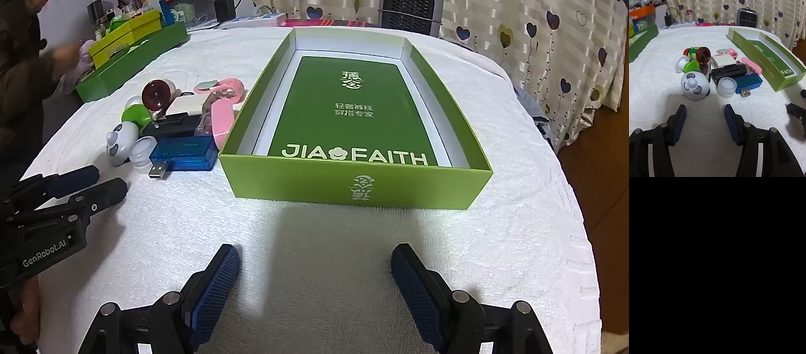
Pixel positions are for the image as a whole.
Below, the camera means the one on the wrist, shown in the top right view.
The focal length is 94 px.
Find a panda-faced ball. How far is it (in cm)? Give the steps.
Location: (695, 85)
Edges: (688, 72), (702, 98)
Apparent span = √((702 - 688)² + (98 - 72)²) = 30 px
Real span ≈ 4.3 cm
Depth = focal length · real span / apparent span = 94 · 4.3 / 30 = 13.5 cm
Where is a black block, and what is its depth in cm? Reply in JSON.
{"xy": [728, 72], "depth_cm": 14.4}
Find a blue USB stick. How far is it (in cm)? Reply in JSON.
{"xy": [748, 83], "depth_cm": 13.6}
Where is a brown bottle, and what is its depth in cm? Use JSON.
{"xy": [698, 54], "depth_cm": 15.1}
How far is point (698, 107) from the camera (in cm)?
12.3
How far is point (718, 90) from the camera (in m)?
0.134
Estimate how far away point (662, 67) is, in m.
0.183
